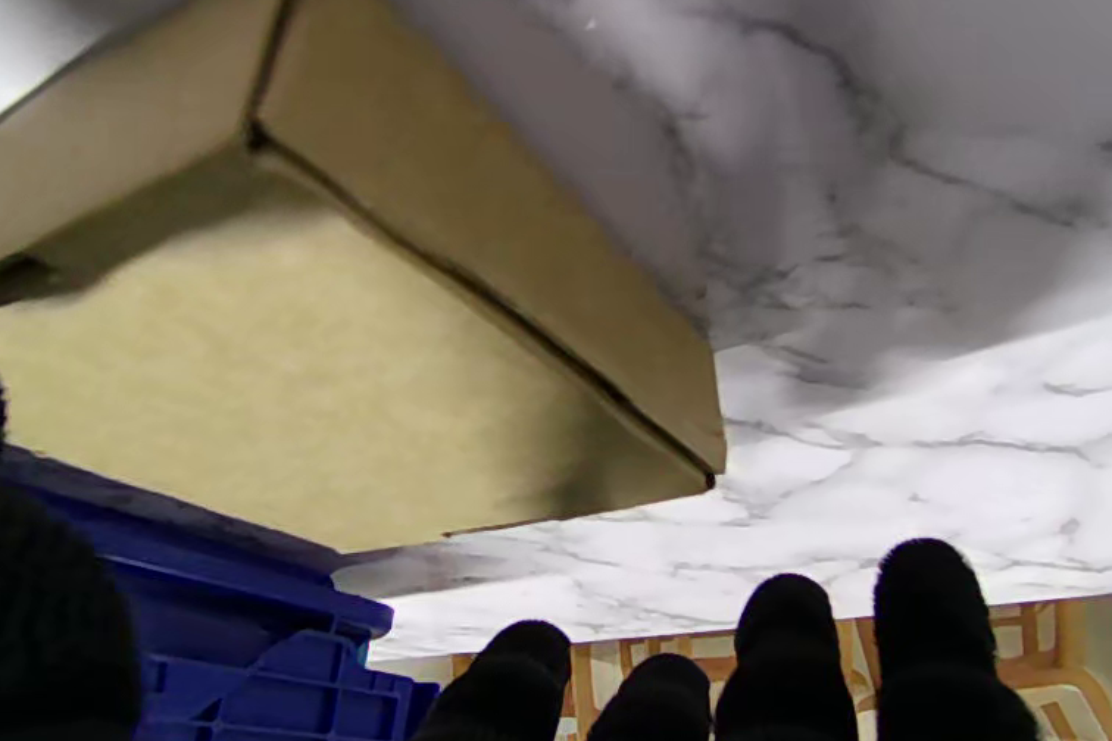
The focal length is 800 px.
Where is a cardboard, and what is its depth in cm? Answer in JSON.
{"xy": [314, 324], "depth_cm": 10.4}
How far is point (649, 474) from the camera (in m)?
0.15
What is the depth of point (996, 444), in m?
0.21
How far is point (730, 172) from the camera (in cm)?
12.4
